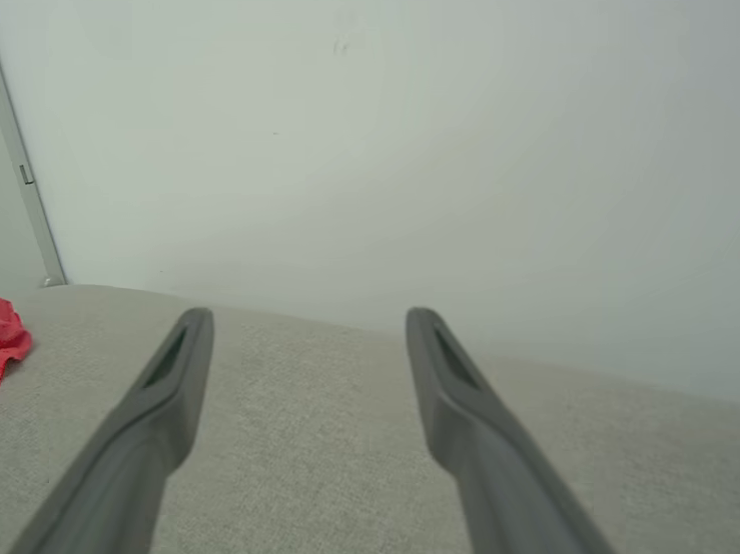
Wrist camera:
Operator: Would the spot at (74,299) be farther from the viewpoint than the spot at (686,11)? Return a boolean.
Robot: True
Operator: What's the camera's distance to the spot at (35,462)?
Robot: The camera is separated from the spot at (35,462) by 27.8 cm.
Operator: How far does the camera sit from the spot at (540,121)?
Robot: The photo places the spot at (540,121) at a depth of 51.7 cm.
